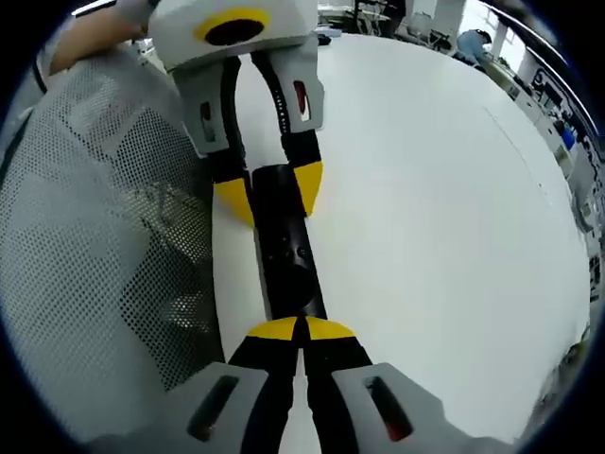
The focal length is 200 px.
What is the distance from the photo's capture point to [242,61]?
342mm

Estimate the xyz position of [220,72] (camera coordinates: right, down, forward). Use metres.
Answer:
(-0.048, -0.091, 0.084)

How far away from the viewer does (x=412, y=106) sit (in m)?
0.236

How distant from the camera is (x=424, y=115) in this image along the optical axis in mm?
226

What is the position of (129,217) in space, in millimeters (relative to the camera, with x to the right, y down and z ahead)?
(-153, -8, 129)

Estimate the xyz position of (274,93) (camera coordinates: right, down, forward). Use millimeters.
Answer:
(-18, -88, 109)

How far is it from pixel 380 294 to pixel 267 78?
179 mm

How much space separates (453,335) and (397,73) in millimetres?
457

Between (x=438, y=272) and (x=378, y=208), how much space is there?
83 mm

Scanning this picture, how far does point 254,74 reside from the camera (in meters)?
0.296

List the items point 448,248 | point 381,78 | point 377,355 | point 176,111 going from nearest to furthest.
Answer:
point 377,355 → point 448,248 → point 176,111 → point 381,78

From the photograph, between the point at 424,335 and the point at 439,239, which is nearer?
the point at 424,335

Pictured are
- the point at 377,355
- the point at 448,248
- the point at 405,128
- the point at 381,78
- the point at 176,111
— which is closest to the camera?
the point at 377,355

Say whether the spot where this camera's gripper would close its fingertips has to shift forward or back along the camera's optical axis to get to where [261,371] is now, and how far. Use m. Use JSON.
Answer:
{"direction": "back", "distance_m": 0.071}

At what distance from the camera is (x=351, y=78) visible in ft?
0.884

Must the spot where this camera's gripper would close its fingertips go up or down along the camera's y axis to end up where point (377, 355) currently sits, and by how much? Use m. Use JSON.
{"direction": "down", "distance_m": 0.046}

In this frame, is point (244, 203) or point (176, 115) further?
point (176, 115)

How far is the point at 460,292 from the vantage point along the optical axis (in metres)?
0.134

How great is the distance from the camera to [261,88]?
10.49 inches

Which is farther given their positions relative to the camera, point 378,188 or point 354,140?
point 354,140

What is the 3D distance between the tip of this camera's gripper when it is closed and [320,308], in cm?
0.9

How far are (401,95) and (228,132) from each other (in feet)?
0.982

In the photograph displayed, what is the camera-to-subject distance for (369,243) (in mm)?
160

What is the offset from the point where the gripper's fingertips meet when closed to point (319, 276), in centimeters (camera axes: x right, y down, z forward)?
(0.3, -1.5, 2.5)

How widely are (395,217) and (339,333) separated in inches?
4.87

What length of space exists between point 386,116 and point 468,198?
0.151 meters

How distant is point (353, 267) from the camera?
0.505 ft
